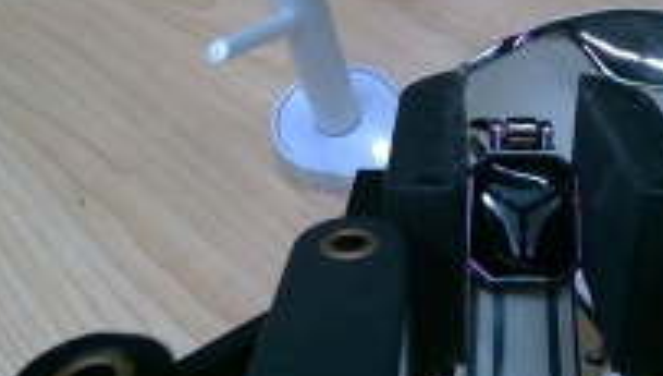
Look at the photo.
Query: From this vantage point, how far off is the point at <236, 50> (mm)?
Result: 217 mm
Query: How much distance separates the camera from the point at <442, 259> (mm)?
Result: 80 mm
Query: Is the point at <511, 207> nearer to the camera than the point at <357, 57>, or the other way round?
Result: the point at <511, 207>
Query: How far away does the watch at <524, 223> sit from the point where this was shot (mm)?
Result: 93 mm
Query: From where the camera stands, is the point at <102, 27> or the point at <161, 312> closer?
Result: the point at <161, 312>
Query: Taking depth into account, what's the distance between the watch at <524, 223> and the point at <102, 27> (mm)?
Result: 349 mm
Query: depth from camera for the point at <347, 279>
(in mm)
Result: 70 mm
